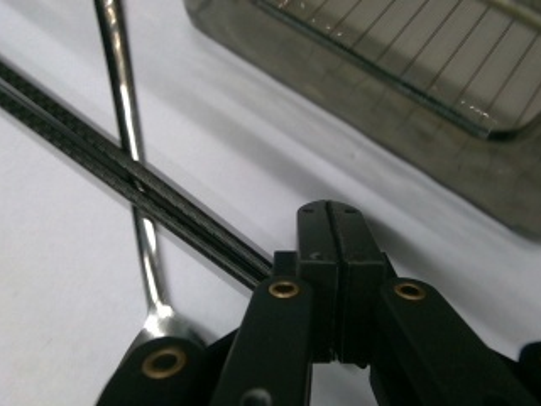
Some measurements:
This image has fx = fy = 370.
Operator: What depth would a depth sensor at the camera report for the spot at (450,203)?
Robot: 11.5 centimetres
Operator: Need depth of the spot at (443,129) from the camera.
Robot: 9.5 centimetres
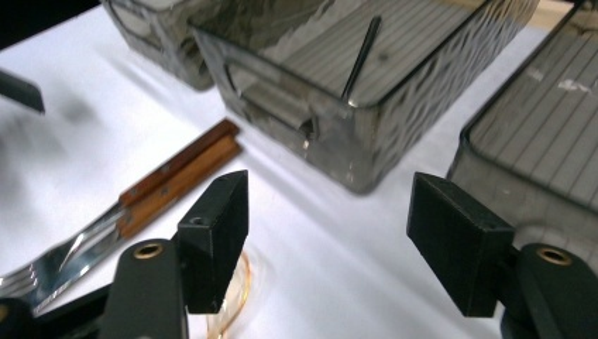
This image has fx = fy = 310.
Operator: What depth would a depth sensor at the camera report for the spot at (148,126)?
Robot: 26.8 centimetres
Operator: Need depth of the spot at (401,82) from the camera.
Robot: 14.1 centimetres
